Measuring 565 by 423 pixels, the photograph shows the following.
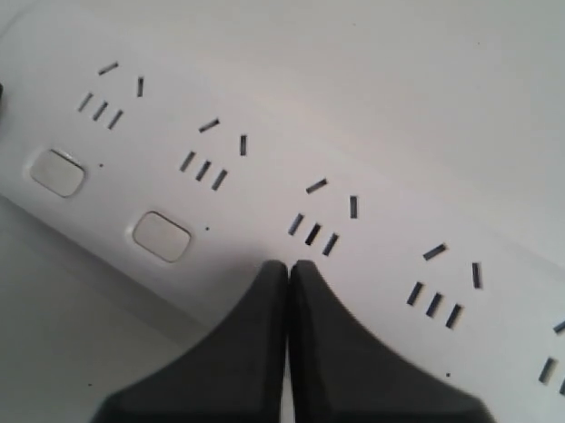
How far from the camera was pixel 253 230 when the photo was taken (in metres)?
0.143

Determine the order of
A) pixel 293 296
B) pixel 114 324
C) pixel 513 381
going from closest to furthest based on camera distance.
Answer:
pixel 293 296
pixel 513 381
pixel 114 324

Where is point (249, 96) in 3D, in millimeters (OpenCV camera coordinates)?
(-13, -46, 176)

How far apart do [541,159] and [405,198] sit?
6.2 cm

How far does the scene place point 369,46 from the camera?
17.7cm

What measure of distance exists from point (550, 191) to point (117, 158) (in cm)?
15.4

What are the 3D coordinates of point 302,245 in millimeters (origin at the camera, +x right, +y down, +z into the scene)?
(6, 11, 142)

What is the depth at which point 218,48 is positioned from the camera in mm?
180

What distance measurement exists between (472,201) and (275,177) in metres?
0.076

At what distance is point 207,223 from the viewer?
14.4 cm

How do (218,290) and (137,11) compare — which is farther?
(137,11)

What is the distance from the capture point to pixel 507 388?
0.445 feet

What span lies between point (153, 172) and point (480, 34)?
0.136m

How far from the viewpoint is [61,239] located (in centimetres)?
16.9

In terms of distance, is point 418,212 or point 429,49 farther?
point 429,49

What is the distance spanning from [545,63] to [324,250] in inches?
4.56

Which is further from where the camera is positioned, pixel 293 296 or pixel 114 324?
pixel 114 324

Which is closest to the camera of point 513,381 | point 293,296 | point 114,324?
point 293,296

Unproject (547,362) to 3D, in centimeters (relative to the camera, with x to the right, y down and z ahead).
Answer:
(7.9, 4.5, 13.7)

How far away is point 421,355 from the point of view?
0.137 metres

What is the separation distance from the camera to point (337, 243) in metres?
0.143

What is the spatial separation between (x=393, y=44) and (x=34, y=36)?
134 mm

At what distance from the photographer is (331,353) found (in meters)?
0.073
